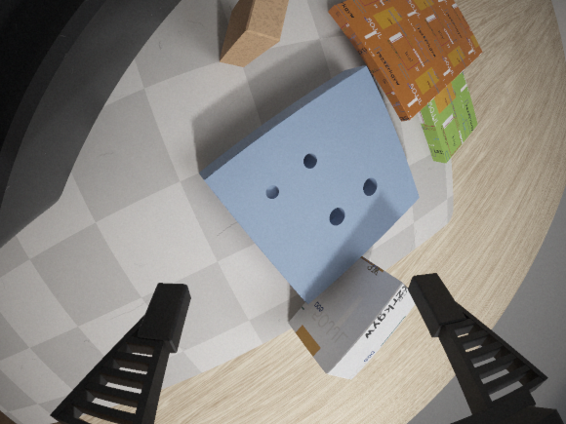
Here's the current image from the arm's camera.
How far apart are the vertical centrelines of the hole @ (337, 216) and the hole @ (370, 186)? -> Approx. 32 mm
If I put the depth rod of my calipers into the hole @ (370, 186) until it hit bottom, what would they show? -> Approx. 12 mm
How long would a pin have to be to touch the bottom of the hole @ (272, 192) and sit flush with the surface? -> Approx. 4 mm
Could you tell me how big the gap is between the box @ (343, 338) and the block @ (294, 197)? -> Approx. 5 mm
